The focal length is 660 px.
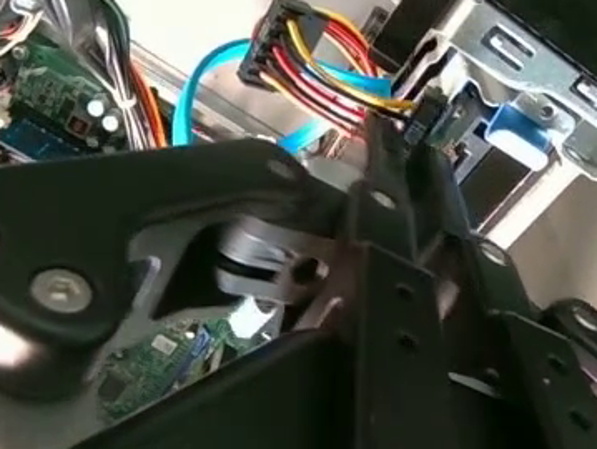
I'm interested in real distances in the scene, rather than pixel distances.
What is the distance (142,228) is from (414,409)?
0.041m

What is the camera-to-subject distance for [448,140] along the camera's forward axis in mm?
175

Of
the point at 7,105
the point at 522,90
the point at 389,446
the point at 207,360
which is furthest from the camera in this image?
the point at 207,360

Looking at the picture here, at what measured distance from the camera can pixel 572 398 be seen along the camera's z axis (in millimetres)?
86

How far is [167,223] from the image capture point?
3.59 inches

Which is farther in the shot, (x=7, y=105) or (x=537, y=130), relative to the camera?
(x=7, y=105)

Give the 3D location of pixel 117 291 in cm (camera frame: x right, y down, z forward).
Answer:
(-2.0, 0.8, 7.6)

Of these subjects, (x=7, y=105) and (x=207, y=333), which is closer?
(x=7, y=105)

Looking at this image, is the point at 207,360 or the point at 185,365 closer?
the point at 207,360

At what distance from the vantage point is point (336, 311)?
9.4cm

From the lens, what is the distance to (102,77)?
26.5cm

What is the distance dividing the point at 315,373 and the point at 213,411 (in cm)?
1.6

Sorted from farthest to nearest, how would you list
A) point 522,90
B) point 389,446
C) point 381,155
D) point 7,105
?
point 7,105
point 522,90
point 381,155
point 389,446

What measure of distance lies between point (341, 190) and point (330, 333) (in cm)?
3.6

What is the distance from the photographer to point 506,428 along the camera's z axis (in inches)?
3.42

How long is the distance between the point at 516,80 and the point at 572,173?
39mm

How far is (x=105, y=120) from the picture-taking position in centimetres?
32.7

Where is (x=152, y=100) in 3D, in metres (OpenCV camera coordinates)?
(-0.059, -0.050, 0.272)

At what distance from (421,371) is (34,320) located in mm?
44

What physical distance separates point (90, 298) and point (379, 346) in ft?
0.112

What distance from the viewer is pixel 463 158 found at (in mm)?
175

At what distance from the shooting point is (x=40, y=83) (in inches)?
12.98

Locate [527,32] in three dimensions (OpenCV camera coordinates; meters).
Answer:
(0.051, -0.042, 0.141)
